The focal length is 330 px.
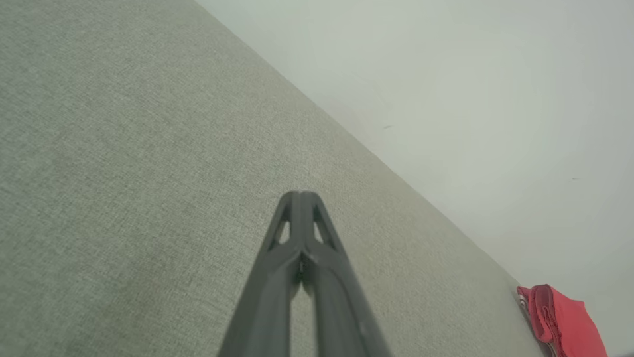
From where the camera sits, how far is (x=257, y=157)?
0.845 feet

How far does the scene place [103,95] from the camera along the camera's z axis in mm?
190

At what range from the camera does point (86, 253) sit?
139 millimetres

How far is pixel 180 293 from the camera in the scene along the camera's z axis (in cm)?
16.0

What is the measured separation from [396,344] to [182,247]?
7.04 inches

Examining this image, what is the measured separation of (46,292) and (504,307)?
53.4cm

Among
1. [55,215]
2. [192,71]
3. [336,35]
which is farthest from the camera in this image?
[336,35]

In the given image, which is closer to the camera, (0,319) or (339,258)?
(339,258)

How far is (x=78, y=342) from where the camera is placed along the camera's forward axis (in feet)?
0.399

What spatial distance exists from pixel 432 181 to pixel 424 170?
3.6cm

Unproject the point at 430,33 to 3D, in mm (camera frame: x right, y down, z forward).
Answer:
(192, -248, 558)

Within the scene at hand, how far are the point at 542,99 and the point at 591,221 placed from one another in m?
0.376

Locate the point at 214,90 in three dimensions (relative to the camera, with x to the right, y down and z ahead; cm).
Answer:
(-9.0, -7.7, 27.4)

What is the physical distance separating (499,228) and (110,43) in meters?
0.869

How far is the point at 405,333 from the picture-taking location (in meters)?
0.268

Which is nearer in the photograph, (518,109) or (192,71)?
(192,71)

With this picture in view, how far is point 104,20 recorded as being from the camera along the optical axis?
233 millimetres

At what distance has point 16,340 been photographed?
0.108 meters

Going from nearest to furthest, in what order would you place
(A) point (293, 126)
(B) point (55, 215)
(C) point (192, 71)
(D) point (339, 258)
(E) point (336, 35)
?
(D) point (339, 258)
(B) point (55, 215)
(C) point (192, 71)
(A) point (293, 126)
(E) point (336, 35)

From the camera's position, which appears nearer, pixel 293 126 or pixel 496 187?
pixel 293 126

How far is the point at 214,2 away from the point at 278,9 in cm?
11.1

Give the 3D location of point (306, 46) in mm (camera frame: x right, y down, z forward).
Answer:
(-19, -237, 573)

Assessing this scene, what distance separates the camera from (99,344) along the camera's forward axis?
0.413 feet
